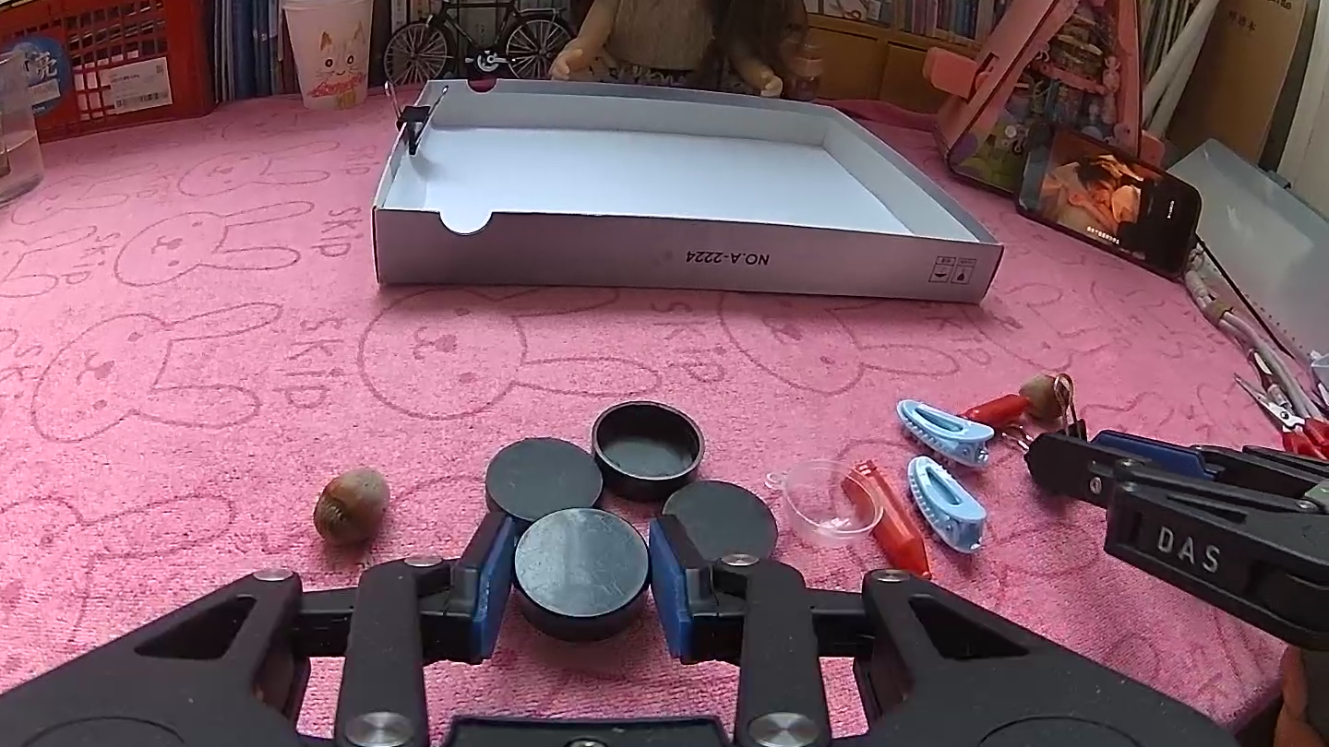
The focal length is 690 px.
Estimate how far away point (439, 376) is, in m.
0.24
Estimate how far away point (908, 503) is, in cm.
21.1
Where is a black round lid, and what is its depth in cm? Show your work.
Position in the image: (536, 476)
Edge pixels: (486, 491), (596, 463)
Size in pixels = √((596 - 486)² + (491 - 463)²) = 114 px
True size ≈ 3.3 cm
Distance = focal length × true size / size in pixels = 690 × 3.3 / 114 = 20.0 cm
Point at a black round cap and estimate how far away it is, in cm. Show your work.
Position in the image: (649, 446)
Edge pixels: (593, 451), (702, 451)
Size in pixels = 702 - 593 = 109 px
True size ≈ 3.4 cm
Distance = focal length × true size / size in pixels = 690 × 3.4 / 109 = 21.5 cm
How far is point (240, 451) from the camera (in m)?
0.20
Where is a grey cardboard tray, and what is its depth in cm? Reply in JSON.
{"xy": [582, 184], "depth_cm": 38.8}
